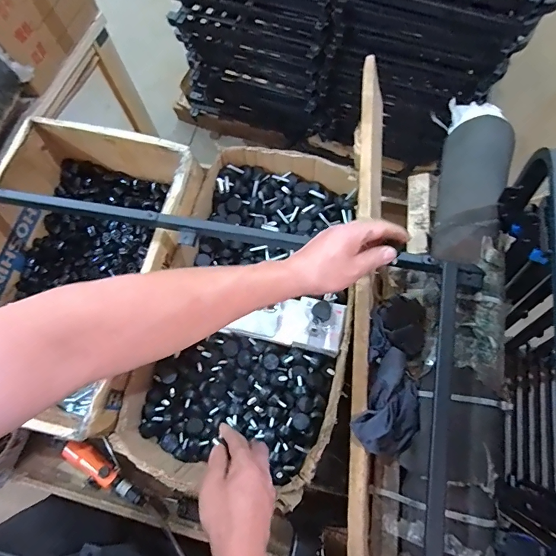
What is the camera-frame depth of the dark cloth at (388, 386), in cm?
55.5
